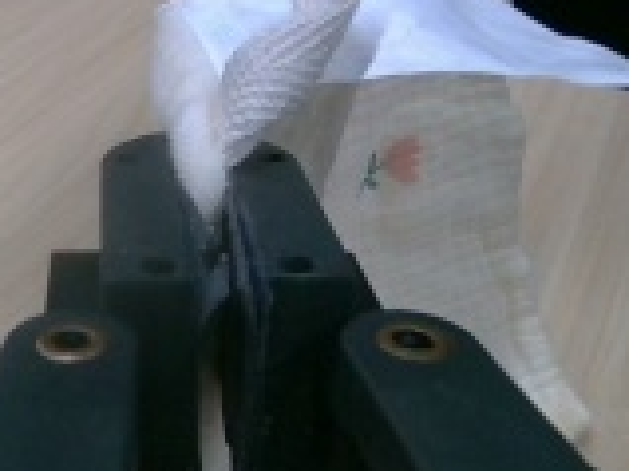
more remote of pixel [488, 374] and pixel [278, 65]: Pixel [278, 65].
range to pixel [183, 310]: 7.9 cm.
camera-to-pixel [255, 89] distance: 10.9 cm.
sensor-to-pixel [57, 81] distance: 53.1 cm.
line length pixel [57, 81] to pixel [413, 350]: 49.8 cm.
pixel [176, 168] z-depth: 10.4 cm.
